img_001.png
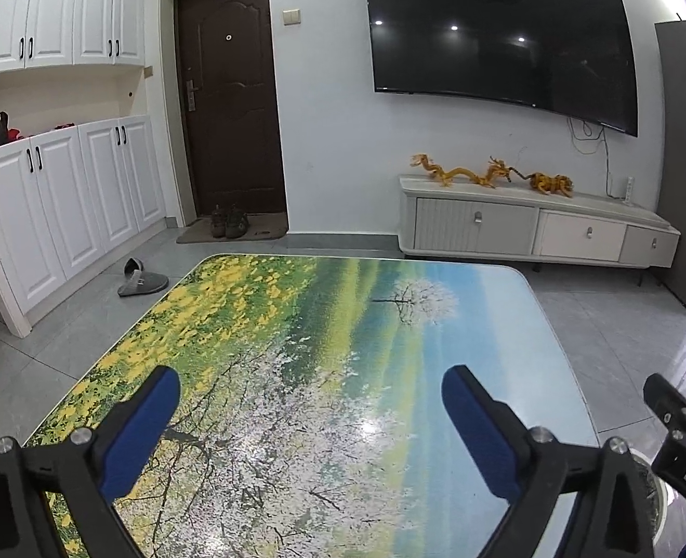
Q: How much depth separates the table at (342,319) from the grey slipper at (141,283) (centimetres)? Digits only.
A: 93
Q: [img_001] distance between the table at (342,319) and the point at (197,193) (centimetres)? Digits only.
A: 240
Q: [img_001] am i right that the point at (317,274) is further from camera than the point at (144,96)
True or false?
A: False.
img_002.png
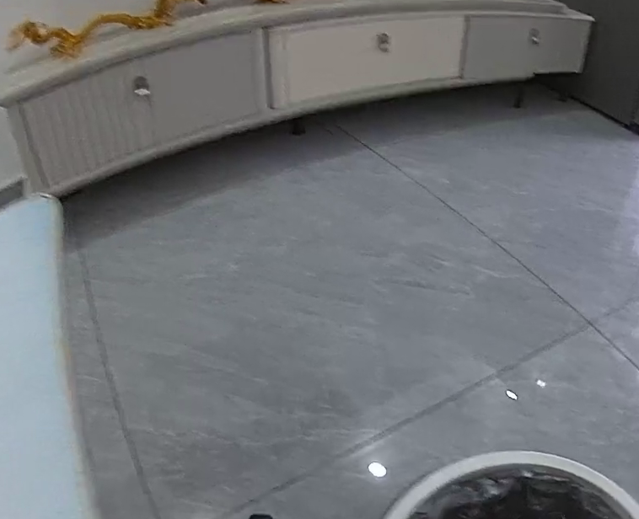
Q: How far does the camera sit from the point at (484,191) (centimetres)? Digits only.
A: 123
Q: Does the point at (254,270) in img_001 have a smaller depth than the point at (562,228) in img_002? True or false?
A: True.
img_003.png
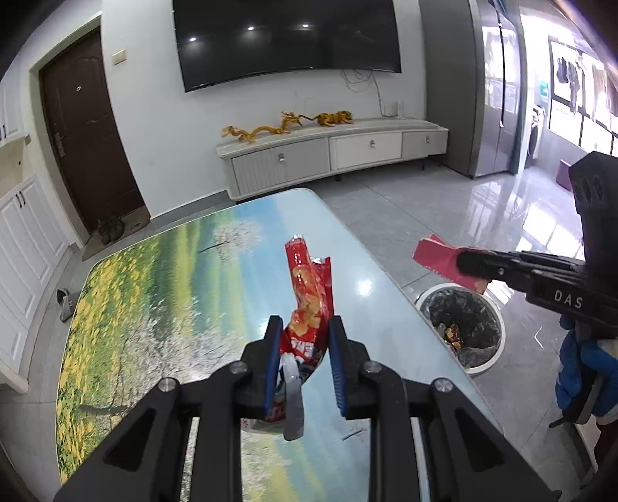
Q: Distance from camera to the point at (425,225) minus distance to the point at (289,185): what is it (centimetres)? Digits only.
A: -22
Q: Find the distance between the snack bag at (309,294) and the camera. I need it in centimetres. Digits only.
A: 12
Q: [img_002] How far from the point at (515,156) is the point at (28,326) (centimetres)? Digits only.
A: 138
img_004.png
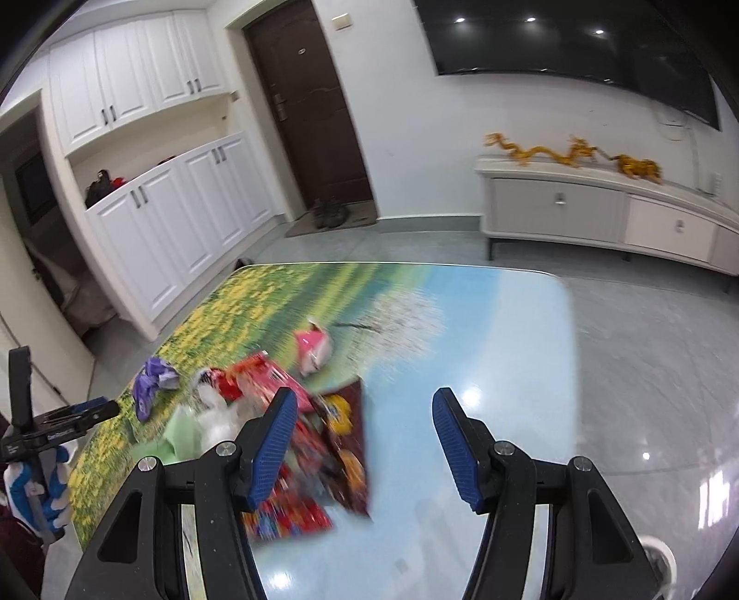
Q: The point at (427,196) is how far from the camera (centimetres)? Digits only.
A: 135
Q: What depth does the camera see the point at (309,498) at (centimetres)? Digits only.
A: 17
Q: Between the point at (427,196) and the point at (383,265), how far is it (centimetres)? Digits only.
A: 116
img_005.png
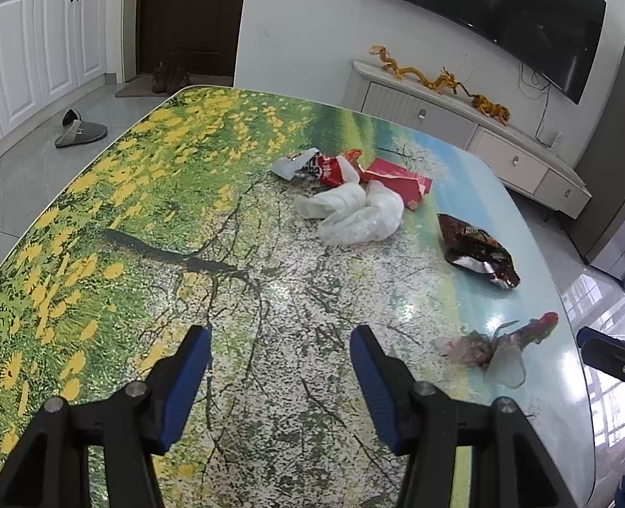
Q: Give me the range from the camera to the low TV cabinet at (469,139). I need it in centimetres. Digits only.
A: 126
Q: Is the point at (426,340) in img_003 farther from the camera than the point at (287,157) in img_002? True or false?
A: False.
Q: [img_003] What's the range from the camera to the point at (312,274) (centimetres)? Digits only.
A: 13
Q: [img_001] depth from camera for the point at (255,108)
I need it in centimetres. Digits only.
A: 198
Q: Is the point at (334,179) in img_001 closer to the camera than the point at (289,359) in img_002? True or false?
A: False.
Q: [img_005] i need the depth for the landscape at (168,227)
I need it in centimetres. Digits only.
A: 22
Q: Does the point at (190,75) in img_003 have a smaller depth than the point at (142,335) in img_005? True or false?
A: False.
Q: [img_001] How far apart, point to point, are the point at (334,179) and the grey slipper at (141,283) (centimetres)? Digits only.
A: 111
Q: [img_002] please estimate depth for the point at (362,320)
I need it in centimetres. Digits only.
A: 89
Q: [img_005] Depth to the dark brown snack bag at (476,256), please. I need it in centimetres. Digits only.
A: 25
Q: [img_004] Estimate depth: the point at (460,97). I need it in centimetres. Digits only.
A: 91
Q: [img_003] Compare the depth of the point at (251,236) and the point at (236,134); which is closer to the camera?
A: point at (251,236)
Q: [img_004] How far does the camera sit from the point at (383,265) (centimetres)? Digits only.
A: 39
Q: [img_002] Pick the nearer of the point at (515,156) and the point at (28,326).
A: point at (28,326)
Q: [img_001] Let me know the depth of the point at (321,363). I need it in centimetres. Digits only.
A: 34
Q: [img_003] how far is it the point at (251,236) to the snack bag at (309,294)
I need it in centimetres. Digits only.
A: 31
